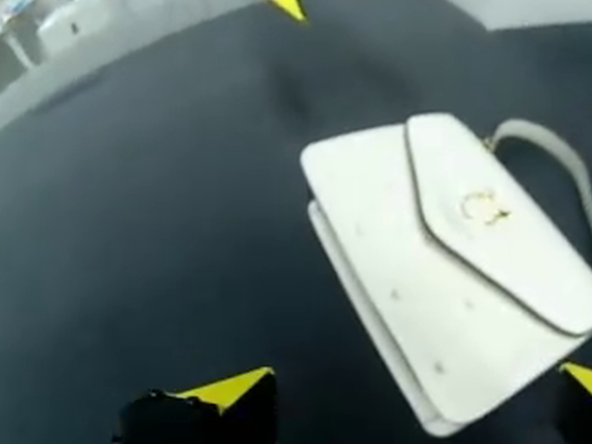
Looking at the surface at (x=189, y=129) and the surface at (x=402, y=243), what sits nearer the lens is the surface at (x=402, y=243).
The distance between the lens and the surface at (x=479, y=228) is 20.4 cm.
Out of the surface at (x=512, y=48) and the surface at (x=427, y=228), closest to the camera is the surface at (x=427, y=228).
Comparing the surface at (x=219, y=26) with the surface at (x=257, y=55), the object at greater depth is the surface at (x=219, y=26).
